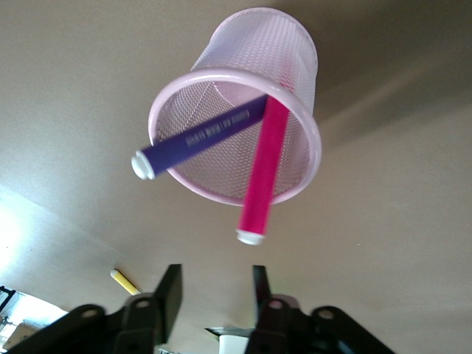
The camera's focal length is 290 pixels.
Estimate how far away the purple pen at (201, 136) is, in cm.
15.1
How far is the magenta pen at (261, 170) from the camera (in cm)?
14.5
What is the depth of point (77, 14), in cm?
20.9
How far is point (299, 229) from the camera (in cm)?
35.0
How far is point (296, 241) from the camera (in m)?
0.372
